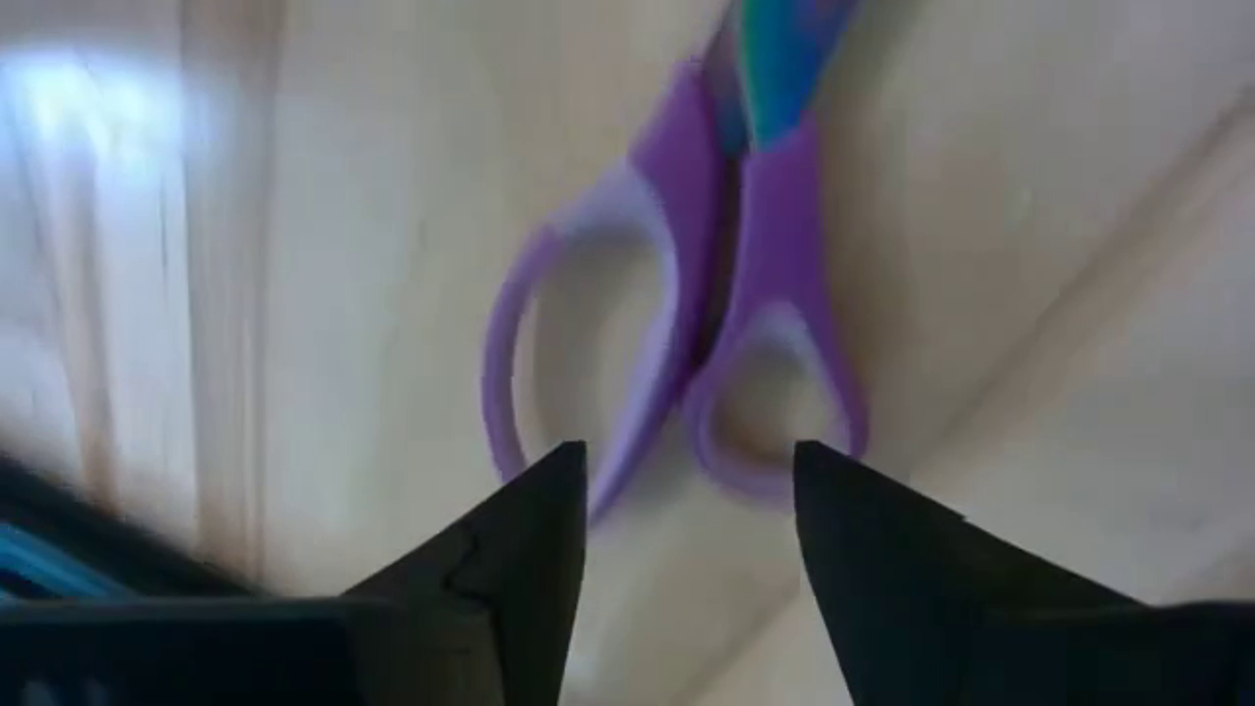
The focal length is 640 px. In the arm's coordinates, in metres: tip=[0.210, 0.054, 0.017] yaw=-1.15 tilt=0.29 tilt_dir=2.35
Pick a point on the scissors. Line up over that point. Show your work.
Scissors: pixel (675, 336)
Spot straight below the gripper: (711, 412)
Error right in the image ≈ -0.007 m
Error up in the image ≈ 0.017 m
Image right, in the arm's axes = (cos(yaw), sin(yaw)) = (cos(-1.15), sin(-1.15)) = (0.408, -0.913)
Image up, in the arm's axes = (-sin(yaw), cos(yaw)) = (0.913, 0.408)
Move = error right × image right + error up × image up = -0.007 × (0.408, -0.913) + 0.017 × (0.913, 0.408) = (0.013, 0.013) m
Goal = tip + move = (0.210, 0.054) + (0.013, 0.013) = (0.223, 0.067) m
Distance to move = √(0.013² + 0.013²) = 0.018 m
Lined up before moving (within 0.02 m)? 0.018 < 0.02, so yes
